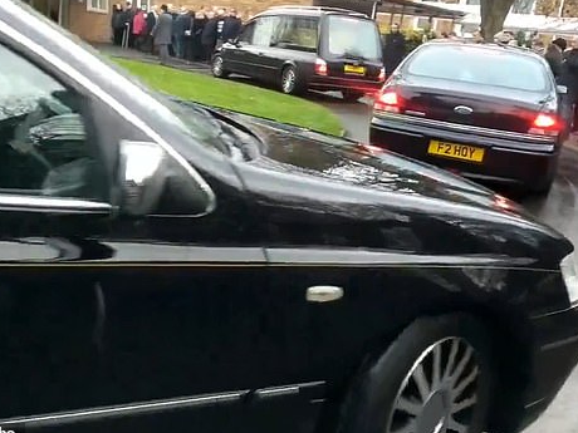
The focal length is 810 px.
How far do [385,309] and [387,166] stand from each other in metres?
0.75

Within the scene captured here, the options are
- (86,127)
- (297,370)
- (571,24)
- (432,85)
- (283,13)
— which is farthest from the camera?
(571,24)

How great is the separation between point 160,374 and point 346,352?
0.62m

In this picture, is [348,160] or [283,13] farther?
[283,13]

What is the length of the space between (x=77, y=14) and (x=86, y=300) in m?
33.5

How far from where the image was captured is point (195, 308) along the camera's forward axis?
2161 millimetres

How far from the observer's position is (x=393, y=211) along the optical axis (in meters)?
2.54

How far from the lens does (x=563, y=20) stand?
29.7 meters

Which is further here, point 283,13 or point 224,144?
point 283,13

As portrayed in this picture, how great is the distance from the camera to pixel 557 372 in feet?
10.1

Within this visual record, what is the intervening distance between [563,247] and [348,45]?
15.2m

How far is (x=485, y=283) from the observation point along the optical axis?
9.02 ft

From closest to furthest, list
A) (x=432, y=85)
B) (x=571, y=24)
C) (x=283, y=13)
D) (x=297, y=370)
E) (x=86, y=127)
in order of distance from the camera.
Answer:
(x=86, y=127) → (x=297, y=370) → (x=432, y=85) → (x=283, y=13) → (x=571, y=24)

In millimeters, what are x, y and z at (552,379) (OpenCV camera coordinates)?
(984, 612, 3080)

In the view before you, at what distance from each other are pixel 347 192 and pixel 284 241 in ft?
0.99

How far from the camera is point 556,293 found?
3002 mm

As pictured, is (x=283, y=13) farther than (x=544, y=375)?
Yes

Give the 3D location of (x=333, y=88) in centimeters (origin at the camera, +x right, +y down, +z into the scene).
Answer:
(96, -277, 1756)

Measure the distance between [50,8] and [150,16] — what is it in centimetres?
360

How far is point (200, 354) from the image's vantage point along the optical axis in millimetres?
2212

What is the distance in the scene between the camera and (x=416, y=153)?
7.91m

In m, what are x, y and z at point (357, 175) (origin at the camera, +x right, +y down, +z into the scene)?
(0.23, -0.14, 2.73)

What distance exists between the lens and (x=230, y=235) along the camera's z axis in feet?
7.13
